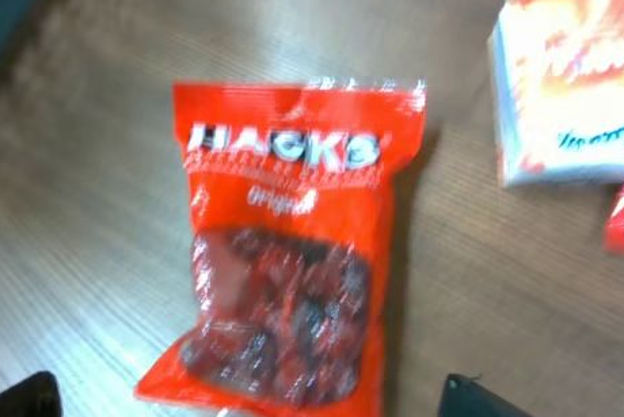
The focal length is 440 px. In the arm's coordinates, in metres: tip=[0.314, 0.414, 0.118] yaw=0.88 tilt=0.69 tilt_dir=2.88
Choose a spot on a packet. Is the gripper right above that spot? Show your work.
Packet: at (295, 150)
Spot straight below the gripper: (322, 360)
Offset right in the picture ≈ -0.011 m
Offset up in the picture ≈ 0.090 m
Picture right, in the arm's axes = (cos(yaw), sin(yaw)) = (cos(0.88), sin(0.88)) = (0.637, 0.771)
Picture up, in the arm's axes = (-sin(yaw), cos(yaw)) = (-0.771, 0.637)
Move = offset right * picture right + offset up * picture up = -0.011 * (0.637, 0.771) + 0.090 * (-0.771, 0.637) = (-0.076, 0.049) m
New position = tip + move = (0.314, 0.414) + (-0.076, 0.049) = (0.238, 0.463) m
Length of the move = sqrt((-0.076)^2 + 0.049^2) = 0.090 m
Lined up (within 0.02 m)? 0.090 >= 0.02, so no
